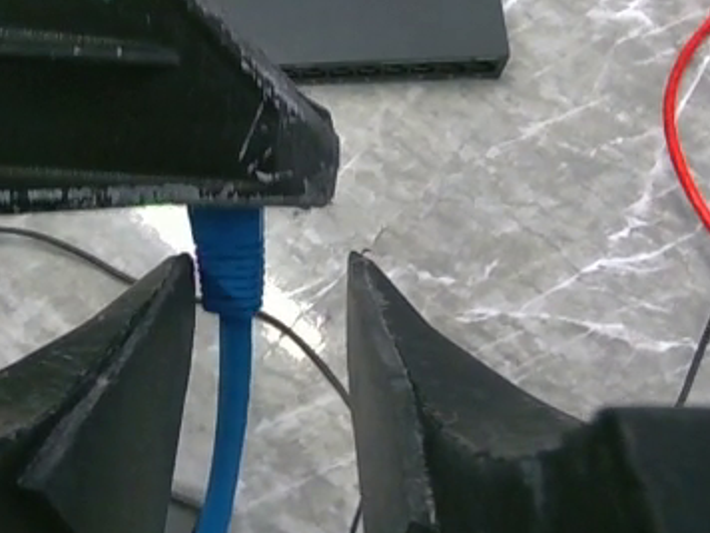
<question>Need depth of the spot at pixel x=140, y=310 from the camera.</question>
<answer>0.11 m.</answer>
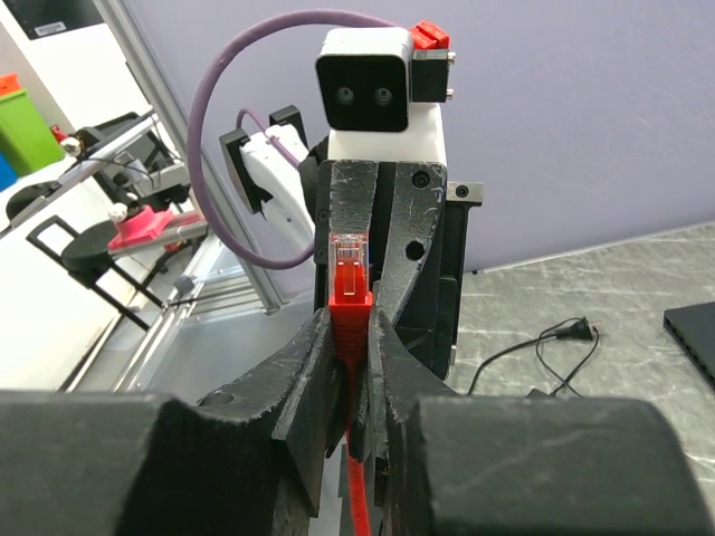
<question>Need depth of the spot at pixel x=55, y=57 from the camera.</question>
<answer>2.56 m.</answer>
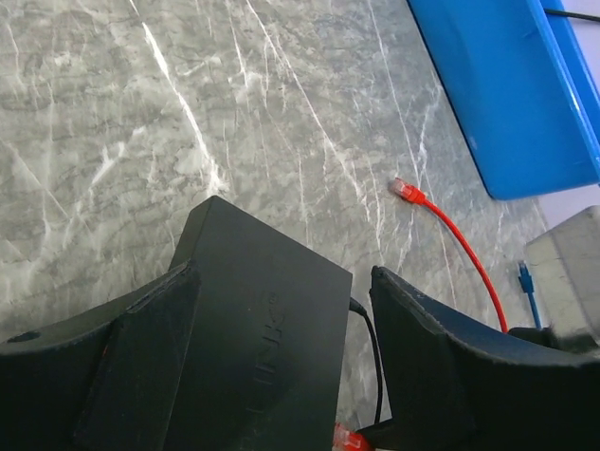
<question>Need depth of the spot at pixel x=17, y=241 from the camera.</question>
<answer>0.14 m.</answer>
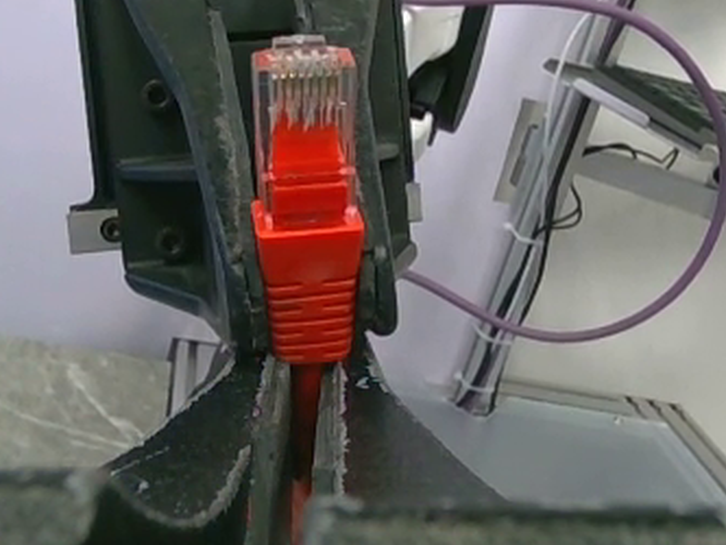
<question>Need depth of the spot at pixel x=517, y=371 from the camera.</question>
<answer>0.99 m.</answer>
